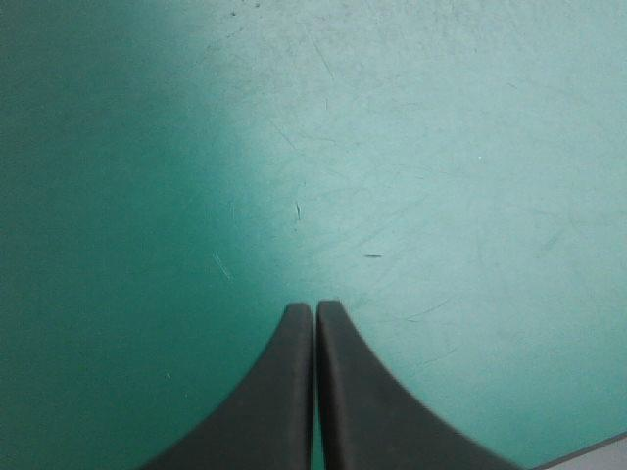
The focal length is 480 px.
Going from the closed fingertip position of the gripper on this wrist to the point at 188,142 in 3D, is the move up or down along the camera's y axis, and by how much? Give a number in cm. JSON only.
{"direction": "up", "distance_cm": 7.3}

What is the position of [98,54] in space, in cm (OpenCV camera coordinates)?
(-13.2, -9.8, 30.5)

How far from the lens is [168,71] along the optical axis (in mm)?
301

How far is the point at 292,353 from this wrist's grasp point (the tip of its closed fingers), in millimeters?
30

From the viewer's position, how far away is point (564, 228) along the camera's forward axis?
0.272m

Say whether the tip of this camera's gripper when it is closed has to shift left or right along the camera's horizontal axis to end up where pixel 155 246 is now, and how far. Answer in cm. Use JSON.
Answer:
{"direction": "left", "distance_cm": 9.0}

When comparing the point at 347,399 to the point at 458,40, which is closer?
the point at 347,399

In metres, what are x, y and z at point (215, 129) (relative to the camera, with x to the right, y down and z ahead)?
(-0.057, -0.049, 0.292)

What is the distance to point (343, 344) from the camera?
0.093 meters

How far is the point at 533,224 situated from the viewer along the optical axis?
27.3 cm

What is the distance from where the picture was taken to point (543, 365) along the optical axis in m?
0.257

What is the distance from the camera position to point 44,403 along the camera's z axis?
26.0 centimetres

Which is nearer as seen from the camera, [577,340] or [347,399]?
[347,399]

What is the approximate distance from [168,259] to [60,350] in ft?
0.243

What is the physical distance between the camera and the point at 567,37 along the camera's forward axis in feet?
0.972

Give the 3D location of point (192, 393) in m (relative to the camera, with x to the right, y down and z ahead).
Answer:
(-0.062, 0.097, 0.259)

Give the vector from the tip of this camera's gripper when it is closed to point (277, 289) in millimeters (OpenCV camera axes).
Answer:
(-19, 12, 150)

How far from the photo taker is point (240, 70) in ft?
0.984

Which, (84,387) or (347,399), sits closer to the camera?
(347,399)

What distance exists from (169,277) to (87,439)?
0.301 feet

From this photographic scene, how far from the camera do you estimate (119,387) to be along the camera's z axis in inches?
10.27

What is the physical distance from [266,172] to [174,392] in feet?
0.428

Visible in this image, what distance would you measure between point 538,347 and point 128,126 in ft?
0.864

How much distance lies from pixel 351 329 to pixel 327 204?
181mm
